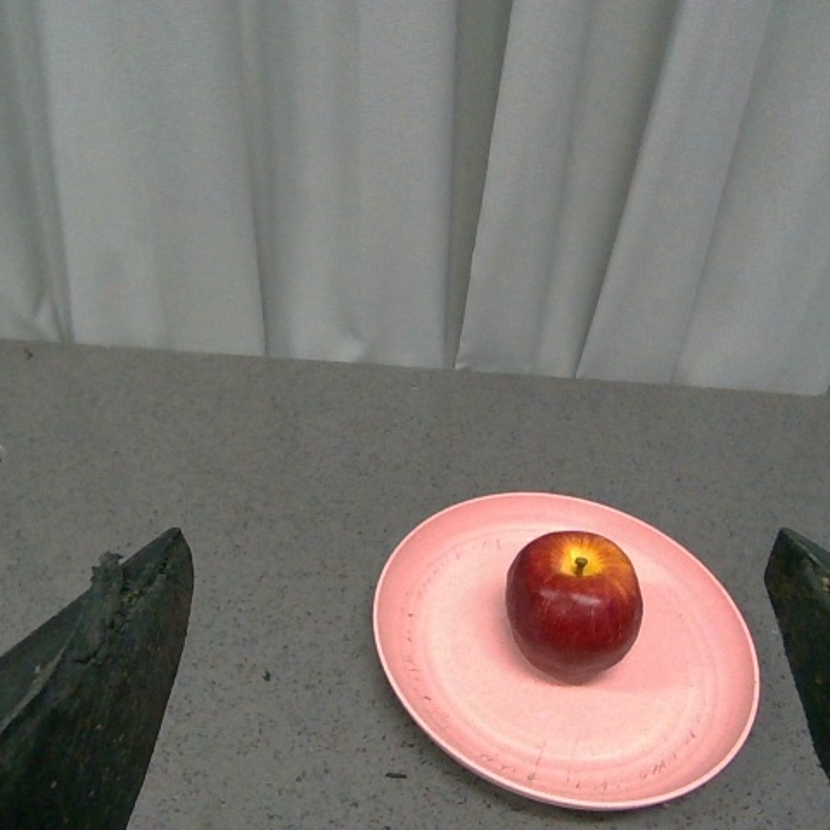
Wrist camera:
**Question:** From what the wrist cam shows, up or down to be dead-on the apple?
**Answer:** down

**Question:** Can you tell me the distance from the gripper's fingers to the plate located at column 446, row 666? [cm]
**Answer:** 32.8

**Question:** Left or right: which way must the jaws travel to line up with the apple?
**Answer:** right

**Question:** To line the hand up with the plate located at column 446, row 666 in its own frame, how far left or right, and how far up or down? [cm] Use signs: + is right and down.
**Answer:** [1.2, 25.8]

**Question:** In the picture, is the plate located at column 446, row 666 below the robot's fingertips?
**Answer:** yes

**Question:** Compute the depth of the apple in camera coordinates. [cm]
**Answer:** 36.7

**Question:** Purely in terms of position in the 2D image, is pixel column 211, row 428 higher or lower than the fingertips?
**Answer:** higher

